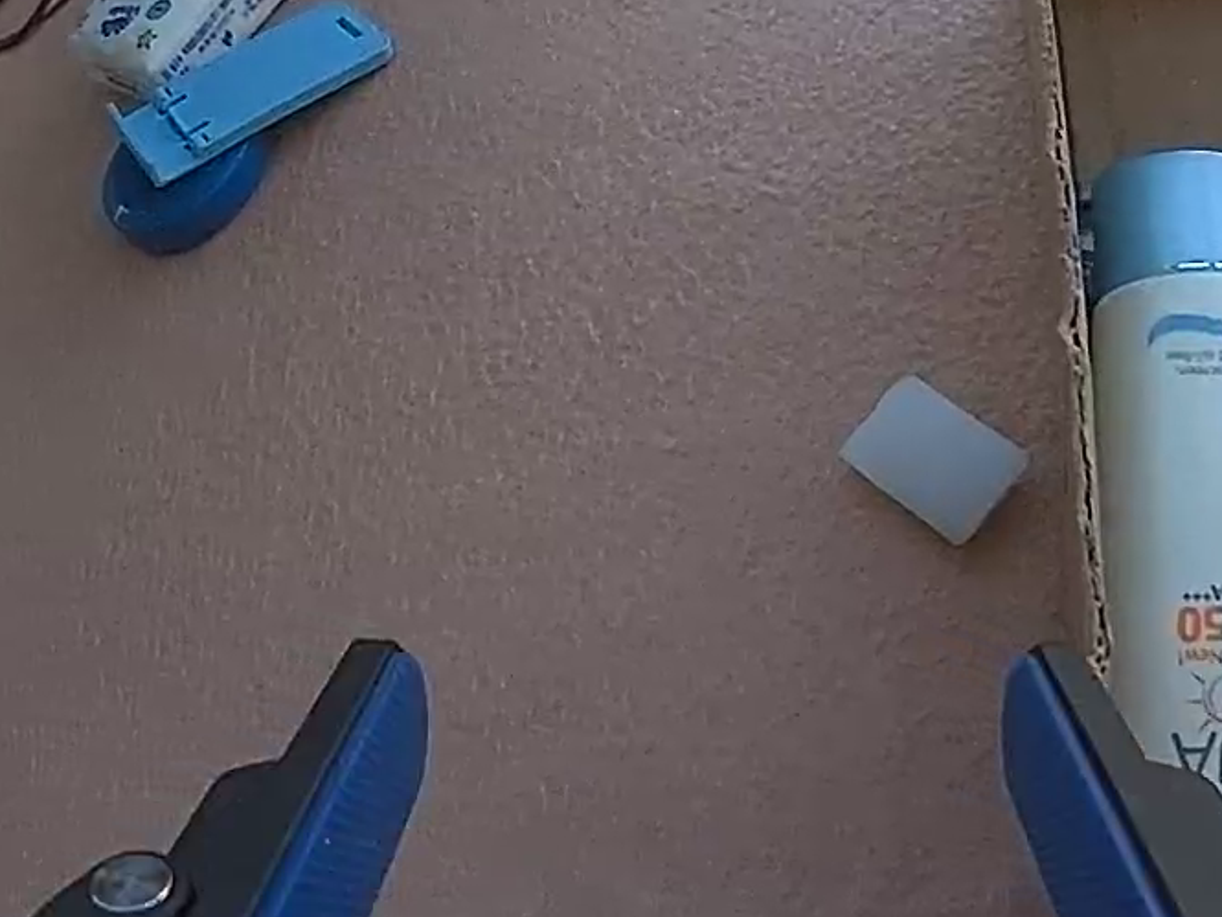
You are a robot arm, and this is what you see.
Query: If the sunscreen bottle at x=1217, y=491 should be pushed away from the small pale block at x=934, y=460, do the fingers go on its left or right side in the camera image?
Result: left
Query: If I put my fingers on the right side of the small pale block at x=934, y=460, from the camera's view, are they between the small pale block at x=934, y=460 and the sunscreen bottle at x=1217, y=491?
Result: yes
